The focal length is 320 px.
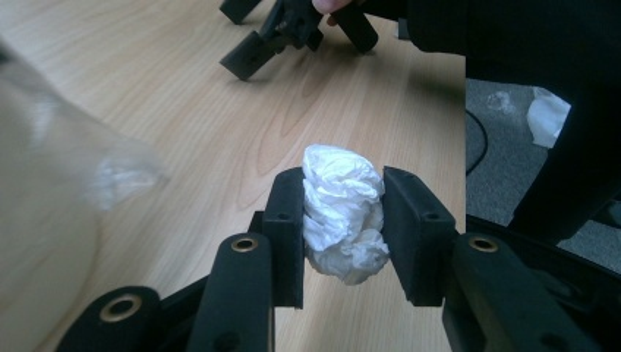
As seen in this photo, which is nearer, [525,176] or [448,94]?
[448,94]

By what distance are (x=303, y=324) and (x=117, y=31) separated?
0.973 ft

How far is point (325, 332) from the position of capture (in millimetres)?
151

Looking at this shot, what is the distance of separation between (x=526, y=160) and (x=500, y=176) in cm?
16.1

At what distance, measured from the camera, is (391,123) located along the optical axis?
0.251 metres

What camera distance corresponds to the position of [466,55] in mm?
216

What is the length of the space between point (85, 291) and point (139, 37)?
23.0cm

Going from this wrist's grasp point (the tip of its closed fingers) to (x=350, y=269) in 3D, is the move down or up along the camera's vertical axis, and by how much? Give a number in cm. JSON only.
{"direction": "down", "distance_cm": 1.8}

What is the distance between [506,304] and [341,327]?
115 mm

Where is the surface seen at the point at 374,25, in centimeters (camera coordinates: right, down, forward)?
(7.2, -16.7, 35.2)

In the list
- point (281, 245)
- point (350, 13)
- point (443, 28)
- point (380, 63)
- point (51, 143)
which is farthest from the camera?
point (380, 63)

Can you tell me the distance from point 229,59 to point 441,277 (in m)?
0.220

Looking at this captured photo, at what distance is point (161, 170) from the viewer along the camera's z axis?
0.647ft

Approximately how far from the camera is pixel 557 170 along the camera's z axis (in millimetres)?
305

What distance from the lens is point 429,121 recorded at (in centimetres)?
25.9

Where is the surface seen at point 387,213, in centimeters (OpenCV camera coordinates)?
(2.3, 1.1, 9.3)

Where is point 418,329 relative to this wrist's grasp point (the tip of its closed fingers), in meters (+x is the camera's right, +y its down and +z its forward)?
(0.043, 0.069, 0.043)

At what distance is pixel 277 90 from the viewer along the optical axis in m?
0.261

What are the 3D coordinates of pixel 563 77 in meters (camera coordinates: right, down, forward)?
(0.161, -0.062, 0.199)

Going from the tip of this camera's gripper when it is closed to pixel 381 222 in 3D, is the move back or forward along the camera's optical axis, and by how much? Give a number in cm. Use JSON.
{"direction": "back", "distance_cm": 1.8}

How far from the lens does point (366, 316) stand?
0.157 m

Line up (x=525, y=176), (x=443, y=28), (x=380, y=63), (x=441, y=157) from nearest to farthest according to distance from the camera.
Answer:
(x=443, y=28) < (x=441, y=157) < (x=380, y=63) < (x=525, y=176)

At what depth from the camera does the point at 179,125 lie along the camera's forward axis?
0.223 m

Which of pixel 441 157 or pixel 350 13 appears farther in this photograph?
pixel 350 13

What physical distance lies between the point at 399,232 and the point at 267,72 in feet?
0.735

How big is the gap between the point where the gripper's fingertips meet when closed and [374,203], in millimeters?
22

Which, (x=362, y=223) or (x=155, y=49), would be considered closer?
(x=362, y=223)
